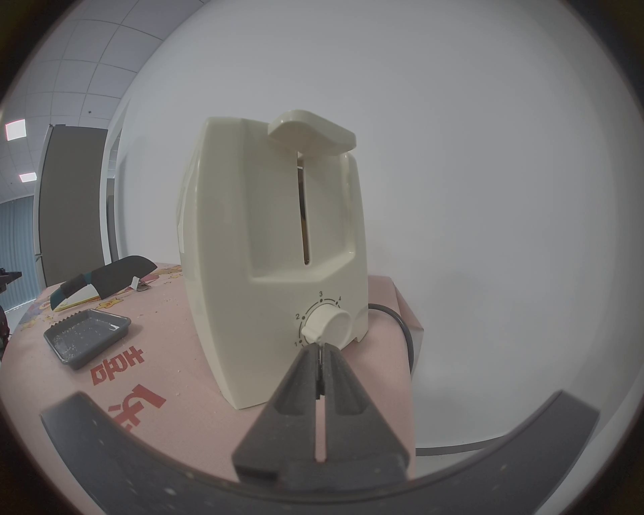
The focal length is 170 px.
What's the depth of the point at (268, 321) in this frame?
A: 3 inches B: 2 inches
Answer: A
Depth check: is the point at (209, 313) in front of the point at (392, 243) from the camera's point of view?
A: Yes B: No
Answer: A
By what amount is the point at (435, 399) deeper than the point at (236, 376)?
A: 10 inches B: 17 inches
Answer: A
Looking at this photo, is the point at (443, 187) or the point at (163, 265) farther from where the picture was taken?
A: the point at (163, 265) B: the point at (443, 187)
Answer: A
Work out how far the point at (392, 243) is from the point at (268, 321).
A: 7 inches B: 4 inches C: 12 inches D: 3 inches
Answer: C
